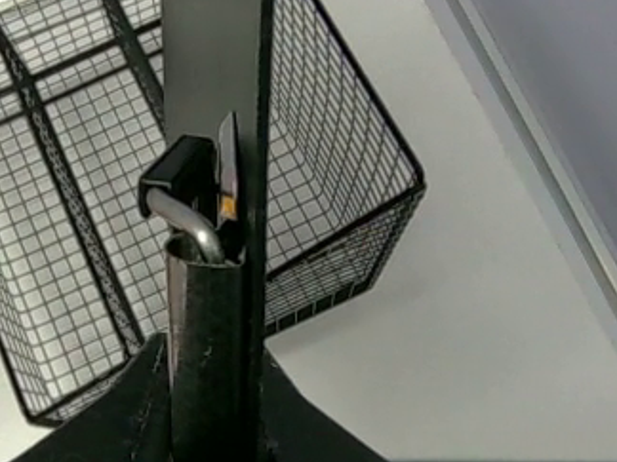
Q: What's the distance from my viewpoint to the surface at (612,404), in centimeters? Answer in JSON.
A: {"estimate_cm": 54.1}
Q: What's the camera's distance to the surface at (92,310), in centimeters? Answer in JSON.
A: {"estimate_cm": 54.1}
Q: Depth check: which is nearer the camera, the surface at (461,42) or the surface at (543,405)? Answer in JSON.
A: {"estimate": "surface at (543,405)"}
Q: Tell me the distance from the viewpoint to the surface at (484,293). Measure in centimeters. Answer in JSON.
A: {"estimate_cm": 56.1}
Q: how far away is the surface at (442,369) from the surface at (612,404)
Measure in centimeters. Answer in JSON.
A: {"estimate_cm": 11.5}
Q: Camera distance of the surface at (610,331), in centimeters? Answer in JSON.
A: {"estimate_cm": 56.1}
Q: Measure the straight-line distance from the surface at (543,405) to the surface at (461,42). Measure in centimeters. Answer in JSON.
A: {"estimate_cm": 29.0}
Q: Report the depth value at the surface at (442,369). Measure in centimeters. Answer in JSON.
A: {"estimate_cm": 54.3}
